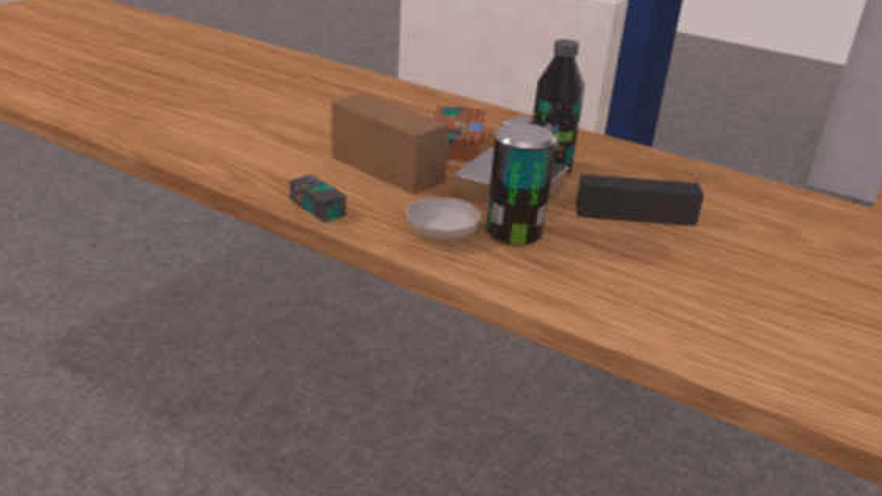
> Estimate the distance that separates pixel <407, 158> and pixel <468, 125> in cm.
approx. 17.7 cm
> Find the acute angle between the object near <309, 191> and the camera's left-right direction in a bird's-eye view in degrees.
approx. 49 degrees
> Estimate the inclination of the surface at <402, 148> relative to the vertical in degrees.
approx. 0 degrees
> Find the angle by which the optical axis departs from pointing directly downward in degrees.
approx. 62 degrees
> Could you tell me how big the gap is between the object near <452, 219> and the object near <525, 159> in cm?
approx. 0.8 cm
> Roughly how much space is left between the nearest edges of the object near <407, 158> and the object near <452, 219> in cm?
approx. 6.2 cm
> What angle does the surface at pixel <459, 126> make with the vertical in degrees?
approx. 90 degrees
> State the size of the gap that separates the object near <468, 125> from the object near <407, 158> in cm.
approx. 3.8 cm
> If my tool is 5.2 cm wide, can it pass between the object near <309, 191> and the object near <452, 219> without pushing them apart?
yes
